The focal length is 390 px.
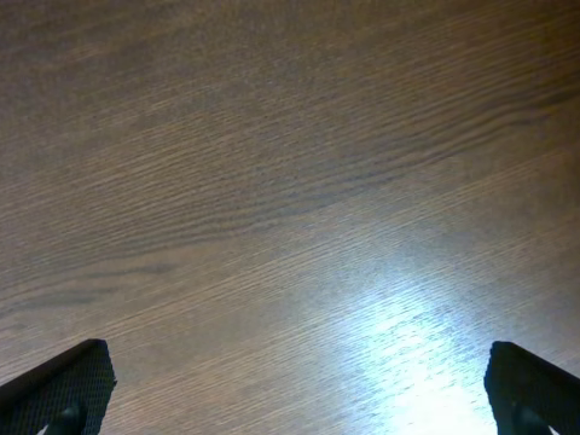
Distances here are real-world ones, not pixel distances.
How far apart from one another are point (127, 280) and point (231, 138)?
0.111 metres

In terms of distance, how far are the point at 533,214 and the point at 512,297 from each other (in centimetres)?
6.4

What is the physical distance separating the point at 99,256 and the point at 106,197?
0.123ft

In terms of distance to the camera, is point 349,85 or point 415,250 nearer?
point 349,85

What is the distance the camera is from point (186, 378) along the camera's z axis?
10.45 inches

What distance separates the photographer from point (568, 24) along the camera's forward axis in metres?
0.263

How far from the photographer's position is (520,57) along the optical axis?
26.1cm

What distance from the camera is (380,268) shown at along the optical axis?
27.2 cm

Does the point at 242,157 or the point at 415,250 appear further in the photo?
the point at 415,250

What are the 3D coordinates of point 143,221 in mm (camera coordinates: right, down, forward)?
(-91, 3, 244)

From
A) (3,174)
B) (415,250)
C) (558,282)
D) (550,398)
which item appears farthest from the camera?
(558,282)

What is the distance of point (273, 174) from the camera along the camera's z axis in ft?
0.822

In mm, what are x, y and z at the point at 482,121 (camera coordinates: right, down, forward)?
(132, -66, 265)

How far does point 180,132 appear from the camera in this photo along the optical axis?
23.8 centimetres

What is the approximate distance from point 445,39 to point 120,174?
0.223 metres

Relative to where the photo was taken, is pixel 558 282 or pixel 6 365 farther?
pixel 558 282

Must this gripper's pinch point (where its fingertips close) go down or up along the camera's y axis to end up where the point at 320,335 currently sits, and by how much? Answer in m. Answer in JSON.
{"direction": "down", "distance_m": 0.048}

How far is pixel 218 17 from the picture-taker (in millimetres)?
231

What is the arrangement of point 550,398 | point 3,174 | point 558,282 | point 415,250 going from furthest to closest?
point 558,282, point 415,250, point 3,174, point 550,398

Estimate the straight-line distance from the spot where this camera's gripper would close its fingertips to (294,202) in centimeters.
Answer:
16.7

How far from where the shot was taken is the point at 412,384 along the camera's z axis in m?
0.293

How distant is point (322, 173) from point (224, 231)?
7.3cm

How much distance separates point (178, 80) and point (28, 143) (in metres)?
0.094

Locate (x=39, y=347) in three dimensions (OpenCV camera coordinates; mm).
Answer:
(-158, 82, 248)

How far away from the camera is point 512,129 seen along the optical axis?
0.269m

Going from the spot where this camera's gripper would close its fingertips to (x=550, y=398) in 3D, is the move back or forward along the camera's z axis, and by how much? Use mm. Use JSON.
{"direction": "back", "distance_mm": 24}

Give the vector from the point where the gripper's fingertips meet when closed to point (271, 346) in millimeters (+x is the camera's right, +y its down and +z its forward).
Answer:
(-14, 54, 175)
